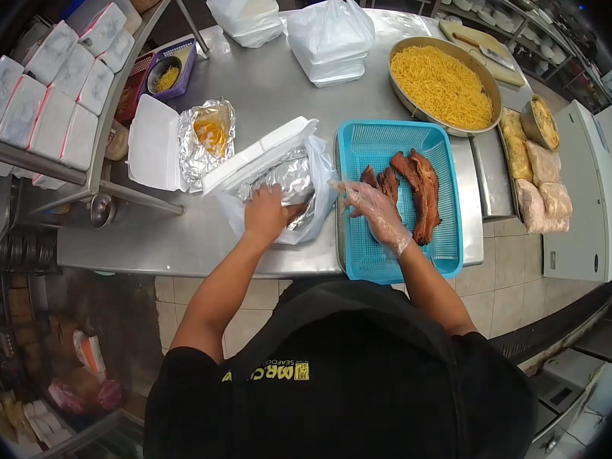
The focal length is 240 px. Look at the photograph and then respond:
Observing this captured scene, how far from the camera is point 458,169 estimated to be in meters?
0.630

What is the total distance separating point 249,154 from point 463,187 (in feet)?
2.128

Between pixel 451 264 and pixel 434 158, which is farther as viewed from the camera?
pixel 434 158

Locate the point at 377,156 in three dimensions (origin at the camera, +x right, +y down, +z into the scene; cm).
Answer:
(20.3, -20.5, 62.1)

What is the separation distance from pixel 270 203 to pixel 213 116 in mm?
405

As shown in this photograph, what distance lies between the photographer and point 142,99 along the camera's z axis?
47.7 cm

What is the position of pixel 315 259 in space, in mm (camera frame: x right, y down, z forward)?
(26, 82, 634)

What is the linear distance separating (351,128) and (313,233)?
0.283 meters

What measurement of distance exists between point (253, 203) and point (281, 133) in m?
0.175

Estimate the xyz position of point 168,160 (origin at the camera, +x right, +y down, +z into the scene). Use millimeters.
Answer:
(-426, -220, 619)

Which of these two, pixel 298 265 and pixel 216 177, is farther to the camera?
pixel 298 265

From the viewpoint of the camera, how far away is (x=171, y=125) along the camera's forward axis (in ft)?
1.998

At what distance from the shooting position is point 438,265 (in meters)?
0.555

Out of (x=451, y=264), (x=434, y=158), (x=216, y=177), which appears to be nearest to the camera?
(x=216, y=177)

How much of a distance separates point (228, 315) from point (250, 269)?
0.102 meters

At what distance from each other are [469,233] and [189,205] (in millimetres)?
868

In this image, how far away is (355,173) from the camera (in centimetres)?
62.6

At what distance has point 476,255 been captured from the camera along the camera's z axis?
58.1 cm

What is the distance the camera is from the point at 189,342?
0.903 feet

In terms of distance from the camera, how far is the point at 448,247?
0.536 meters

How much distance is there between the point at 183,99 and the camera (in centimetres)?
71.7

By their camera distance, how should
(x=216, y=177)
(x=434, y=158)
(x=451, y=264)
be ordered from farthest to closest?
(x=434, y=158)
(x=451, y=264)
(x=216, y=177)
